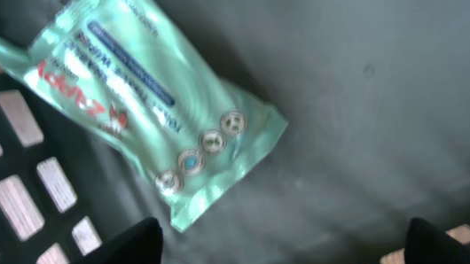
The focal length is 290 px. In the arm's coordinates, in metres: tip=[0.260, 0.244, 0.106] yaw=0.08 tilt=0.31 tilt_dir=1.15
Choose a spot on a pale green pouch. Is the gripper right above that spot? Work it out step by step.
Pale green pouch: pixel (111, 64)
Spot straight below the gripper: (257, 168)
Error right in the image: about -0.067 m
Error up in the image: about 0.057 m
Image right, in the arm's axes = (cos(yaw), sin(yaw)) = (cos(0.08), sin(0.08)) = (0.997, 0.080)
Image up, in the arm's axes = (-sin(yaw), cos(yaw)) = (-0.080, 0.997)
Move = error right * image right + error up * image up = -0.067 * (0.997, 0.080) + 0.057 * (-0.080, 0.997) = (-0.071, 0.051) m
New position = tip + move = (0.260, 0.244) + (-0.071, 0.051) = (0.189, 0.295) m
Length of the move = sqrt((-0.071)^2 + 0.051^2) = 0.087 m
Lined up (within 0.02 m)? 0.087 >= 0.02, so no
